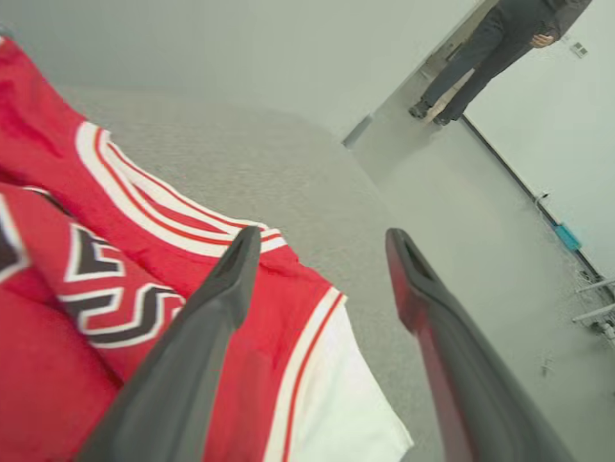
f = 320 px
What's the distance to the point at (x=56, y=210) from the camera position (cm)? 14.8
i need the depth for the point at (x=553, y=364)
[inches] 61.3
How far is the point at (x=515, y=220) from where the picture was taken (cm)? 251.4
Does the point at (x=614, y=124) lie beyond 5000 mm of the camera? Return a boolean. false
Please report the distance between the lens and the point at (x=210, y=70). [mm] 624
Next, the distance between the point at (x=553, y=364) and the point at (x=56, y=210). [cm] 207.8
